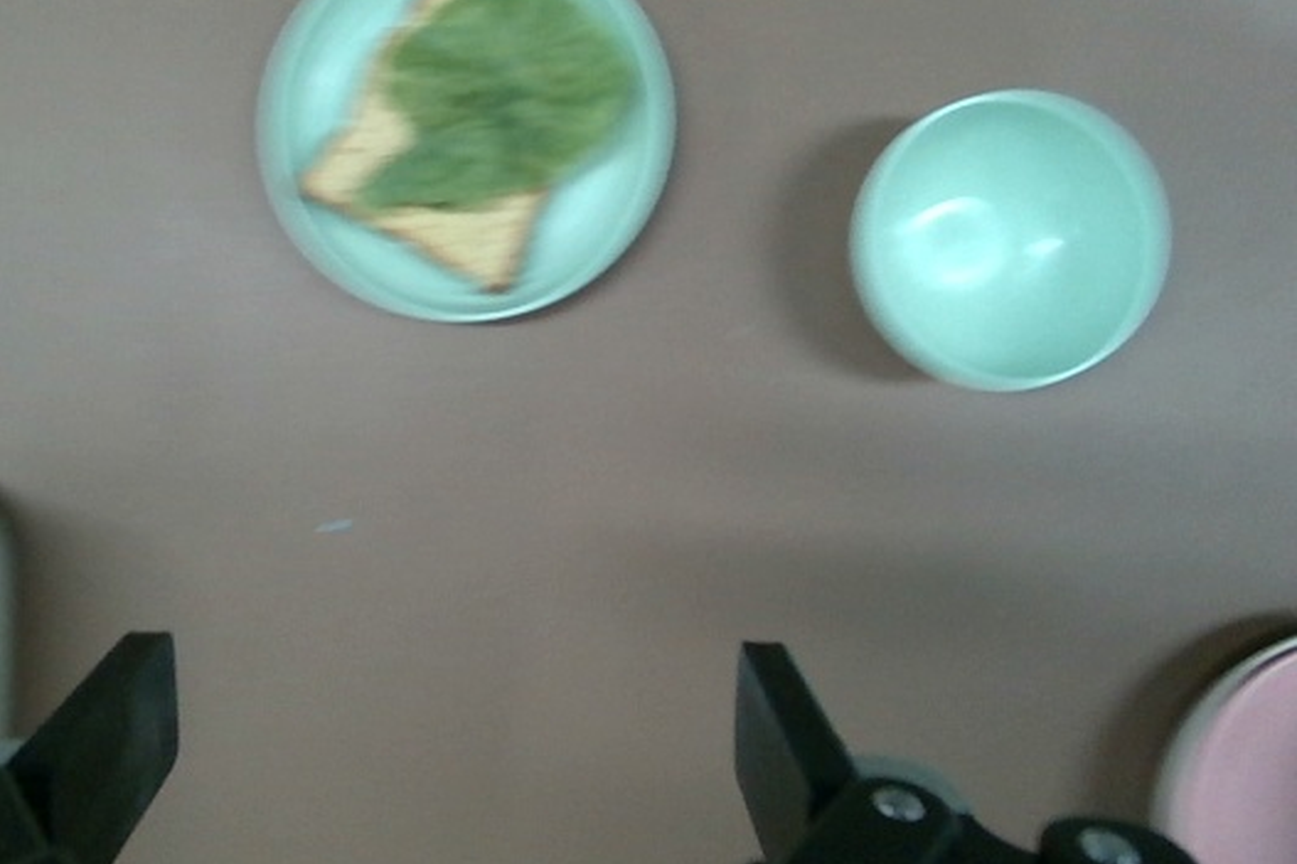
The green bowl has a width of 14.5 centimetres.
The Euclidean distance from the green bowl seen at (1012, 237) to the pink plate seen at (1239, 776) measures 28.0 centimetres.
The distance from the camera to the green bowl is 47.2 centimetres.
